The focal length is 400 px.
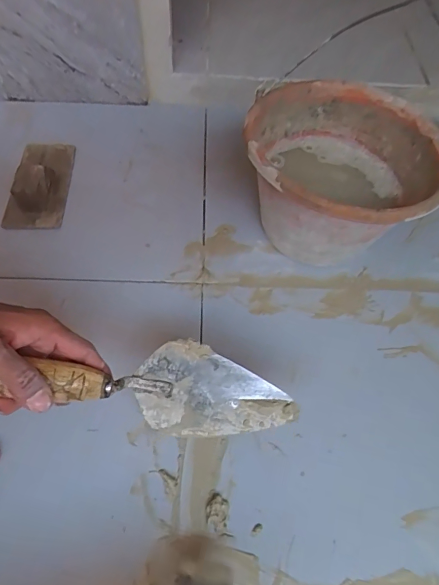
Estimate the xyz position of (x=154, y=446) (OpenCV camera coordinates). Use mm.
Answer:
(-73, 173, 450)

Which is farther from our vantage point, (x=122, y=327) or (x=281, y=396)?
(x=122, y=327)

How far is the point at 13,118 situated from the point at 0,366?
62.4cm

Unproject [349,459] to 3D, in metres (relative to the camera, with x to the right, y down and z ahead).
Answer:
(0.147, 0.189, 0.459)

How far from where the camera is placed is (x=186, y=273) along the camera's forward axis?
1.875 feet

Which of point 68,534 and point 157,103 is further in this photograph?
point 157,103

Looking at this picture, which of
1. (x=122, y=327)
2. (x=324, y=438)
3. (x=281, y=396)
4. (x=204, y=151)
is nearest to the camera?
(x=281, y=396)

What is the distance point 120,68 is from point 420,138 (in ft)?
1.630

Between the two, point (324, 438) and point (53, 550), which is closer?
point (53, 550)

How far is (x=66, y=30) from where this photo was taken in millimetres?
639

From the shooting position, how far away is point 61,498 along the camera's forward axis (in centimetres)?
42.6

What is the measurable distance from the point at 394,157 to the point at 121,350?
0.450 meters

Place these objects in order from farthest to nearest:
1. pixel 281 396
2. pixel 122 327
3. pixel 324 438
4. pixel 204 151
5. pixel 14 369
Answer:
pixel 204 151 > pixel 122 327 > pixel 324 438 > pixel 281 396 > pixel 14 369

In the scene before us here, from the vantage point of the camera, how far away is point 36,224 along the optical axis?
59.4 cm

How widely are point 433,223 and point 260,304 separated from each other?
1.019 ft

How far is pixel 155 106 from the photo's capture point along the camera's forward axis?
744 mm

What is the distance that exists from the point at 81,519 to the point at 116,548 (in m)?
0.047

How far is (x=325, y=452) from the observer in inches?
18.17

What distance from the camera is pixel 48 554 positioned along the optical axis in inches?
15.81

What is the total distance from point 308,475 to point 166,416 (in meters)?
0.181

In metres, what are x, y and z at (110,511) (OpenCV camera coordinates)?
(-0.115, 0.230, 0.421)

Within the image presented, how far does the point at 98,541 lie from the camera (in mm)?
407

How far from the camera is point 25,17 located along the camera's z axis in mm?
626
